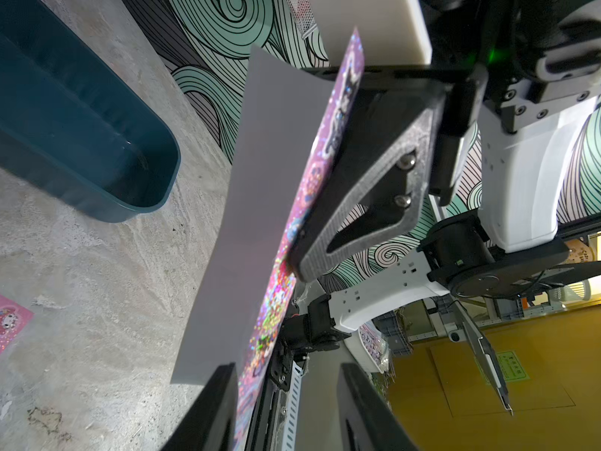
1. Could you tell me how far to the left or right the shallow dark teal plastic tub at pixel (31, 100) is from the fingers?
Options: right: 292 mm | left: 292 mm
left: 292 mm
2. Range to the shallow dark teal plastic tub?
Options: 287 mm | 134 mm | 613 mm
287 mm
